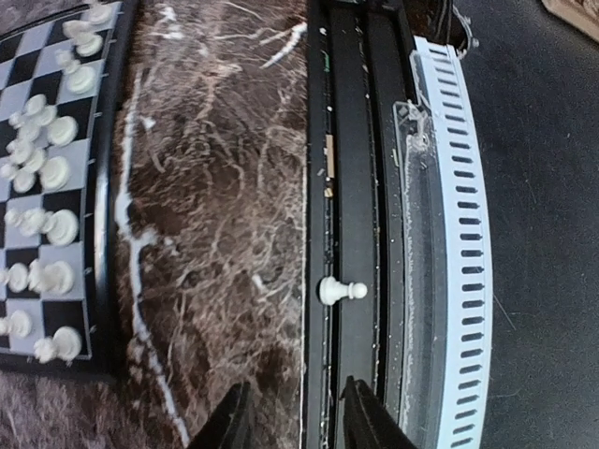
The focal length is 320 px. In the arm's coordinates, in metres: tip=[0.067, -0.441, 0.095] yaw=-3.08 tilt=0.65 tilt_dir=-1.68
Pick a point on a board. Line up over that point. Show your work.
Board: at (30, 72)
Spot straight below the gripper: (280, 354)
Offset right in the image ≈ -0.193 m
Offset up in the image ≈ 0.185 m
Image right, in the arm's axes = (cos(yaw), sin(yaw)) = (cos(-3.08), sin(-3.08)) = (-0.998, -0.062)
Image up, in the arm's axes = (-sin(yaw), cos(yaw)) = (0.062, -0.998)
Move = offset right * image right + offset up * image up = -0.193 * (-0.998, -0.062) + 0.185 * (0.062, -0.998) = (0.204, -0.173) m
New position = tip + move = (0.067, -0.441) + (0.204, -0.173) = (0.271, -0.614) m
Length of the move = sqrt(0.204^2 + (-0.173)^2) = 0.267 m
Lined up to begin with (within 0.02 m)? 0.267 >= 0.02, so no
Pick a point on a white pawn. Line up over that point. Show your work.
White pawn: at (331, 290)
Spot straight below the gripper: (280, 354)
Offset right in the image ≈ 0.028 m
Offset up in the image ≈ 0.035 m
Image right, in the arm's axes = (cos(yaw), sin(yaw)) = (cos(-3.08), sin(-3.08)) = (-0.998, -0.062)
Image up, in the arm's axes = (-sin(yaw), cos(yaw)) = (0.062, -0.998)
Move = offset right * image right + offset up * image up = 0.028 * (-0.998, -0.062) + 0.035 * (0.062, -0.998) = (-0.026, -0.037) m
New position = tip + move = (0.067, -0.441) + (-0.026, -0.037) = (0.041, -0.478) m
Length of the move = sqrt((-0.026)^2 + (-0.037)^2) = 0.045 m
Lined up to begin with (within 0.02 m)? 0.045 >= 0.02, so no
